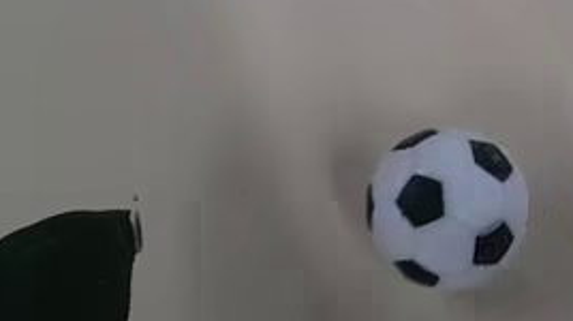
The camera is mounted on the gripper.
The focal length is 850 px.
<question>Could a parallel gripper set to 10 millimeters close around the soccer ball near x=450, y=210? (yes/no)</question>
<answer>no</answer>
